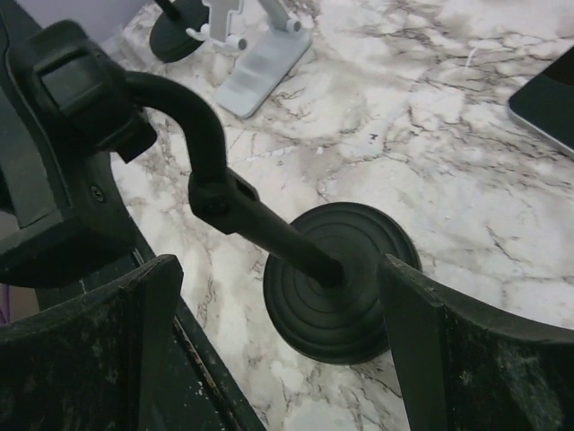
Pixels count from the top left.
Query: If the phone @ (541, 107) were reflected across the gripper in the camera view, which side of the gripper would it end up on, right or left? Format: JSON
Result: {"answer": "left"}
Query: Which image half, left or right, should the arm drop a lid in so it shares a side with the phone @ (541, 107)? Format: JSON
Result: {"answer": "right"}
